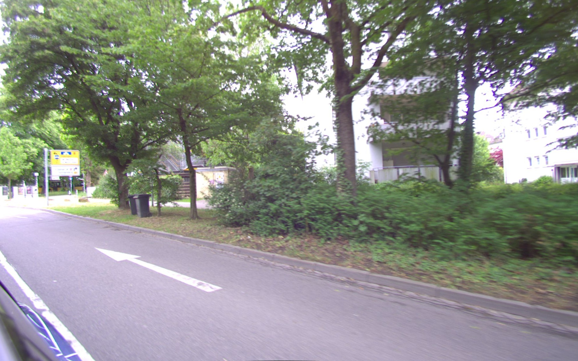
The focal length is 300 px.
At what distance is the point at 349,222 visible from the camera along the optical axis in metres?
6.13

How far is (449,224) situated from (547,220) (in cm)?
124

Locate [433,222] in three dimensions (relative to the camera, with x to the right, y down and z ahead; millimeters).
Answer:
(2549, 719, 5144)

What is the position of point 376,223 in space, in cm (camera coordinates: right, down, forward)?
(169, 78, 554)

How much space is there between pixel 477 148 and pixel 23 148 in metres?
50.2

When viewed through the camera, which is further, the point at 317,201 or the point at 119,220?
the point at 119,220

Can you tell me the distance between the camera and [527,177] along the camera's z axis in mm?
30494

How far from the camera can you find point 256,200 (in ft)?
28.4

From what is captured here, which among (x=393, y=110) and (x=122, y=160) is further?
(x=122, y=160)

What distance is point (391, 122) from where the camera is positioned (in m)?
8.06

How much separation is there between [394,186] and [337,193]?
1408 millimetres

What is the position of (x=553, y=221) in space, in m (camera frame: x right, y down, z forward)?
(3.74, 0.56, 4.18)

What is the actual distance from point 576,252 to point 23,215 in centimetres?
2490

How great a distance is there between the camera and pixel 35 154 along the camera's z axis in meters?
39.1

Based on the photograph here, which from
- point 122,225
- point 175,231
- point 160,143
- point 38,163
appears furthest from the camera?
point 38,163

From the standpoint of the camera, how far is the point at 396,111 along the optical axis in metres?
7.06

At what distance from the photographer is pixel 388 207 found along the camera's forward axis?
5.70m

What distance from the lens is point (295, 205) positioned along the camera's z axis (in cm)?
675

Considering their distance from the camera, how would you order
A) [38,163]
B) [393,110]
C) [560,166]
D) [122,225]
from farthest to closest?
[38,163] > [560,166] > [122,225] > [393,110]

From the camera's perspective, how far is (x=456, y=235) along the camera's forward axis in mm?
4862

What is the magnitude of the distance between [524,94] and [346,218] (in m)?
4.28

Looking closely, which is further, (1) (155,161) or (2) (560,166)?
(2) (560,166)

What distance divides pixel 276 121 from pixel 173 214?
337 inches
